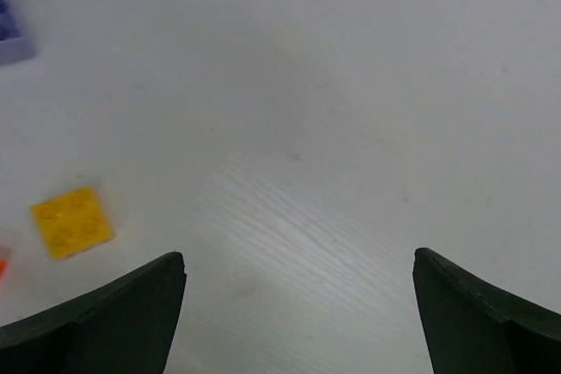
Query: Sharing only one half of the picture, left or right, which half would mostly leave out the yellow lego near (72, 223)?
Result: right
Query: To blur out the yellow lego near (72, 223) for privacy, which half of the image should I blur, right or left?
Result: left
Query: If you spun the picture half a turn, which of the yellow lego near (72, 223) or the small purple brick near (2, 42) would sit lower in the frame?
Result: the small purple brick
